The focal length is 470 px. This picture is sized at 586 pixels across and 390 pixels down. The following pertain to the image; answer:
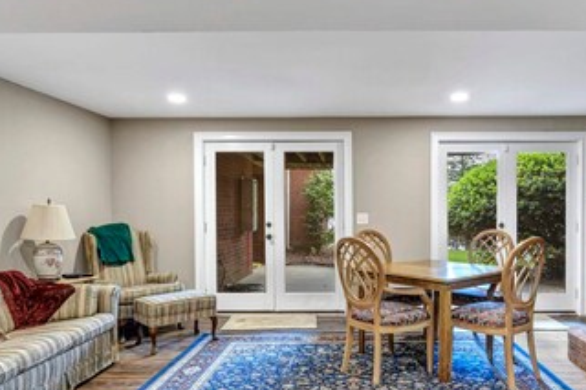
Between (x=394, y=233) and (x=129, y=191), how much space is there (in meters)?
3.07

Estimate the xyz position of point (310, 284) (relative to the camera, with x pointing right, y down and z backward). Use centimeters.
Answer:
(24, 105, -539)

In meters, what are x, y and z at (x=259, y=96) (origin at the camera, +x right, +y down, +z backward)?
(-0.27, -0.88, -4.34)

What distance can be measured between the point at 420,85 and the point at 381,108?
3.16 ft

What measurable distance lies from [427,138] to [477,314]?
247 centimetres

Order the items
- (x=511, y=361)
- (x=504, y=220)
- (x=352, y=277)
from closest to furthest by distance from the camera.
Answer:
(x=511, y=361) → (x=352, y=277) → (x=504, y=220)

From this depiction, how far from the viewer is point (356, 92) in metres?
4.11

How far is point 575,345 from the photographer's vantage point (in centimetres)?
322

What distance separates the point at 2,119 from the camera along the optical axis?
13.1 ft

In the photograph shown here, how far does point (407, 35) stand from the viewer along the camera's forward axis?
269cm

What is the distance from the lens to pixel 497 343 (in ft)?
13.0

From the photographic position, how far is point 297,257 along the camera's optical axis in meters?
5.40

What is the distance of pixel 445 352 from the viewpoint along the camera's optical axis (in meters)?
3.08

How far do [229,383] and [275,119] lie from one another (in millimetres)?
3047

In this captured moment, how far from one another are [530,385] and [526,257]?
2.82ft

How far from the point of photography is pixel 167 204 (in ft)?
18.2

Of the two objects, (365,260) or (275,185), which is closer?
(365,260)

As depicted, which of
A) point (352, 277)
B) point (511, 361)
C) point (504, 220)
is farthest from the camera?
point (504, 220)

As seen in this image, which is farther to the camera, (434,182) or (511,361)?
(434,182)

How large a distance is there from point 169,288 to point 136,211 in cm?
135

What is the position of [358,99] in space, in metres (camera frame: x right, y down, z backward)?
(0.64, -0.88, -4.38)

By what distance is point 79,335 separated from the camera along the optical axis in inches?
129

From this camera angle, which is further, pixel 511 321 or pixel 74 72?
pixel 74 72
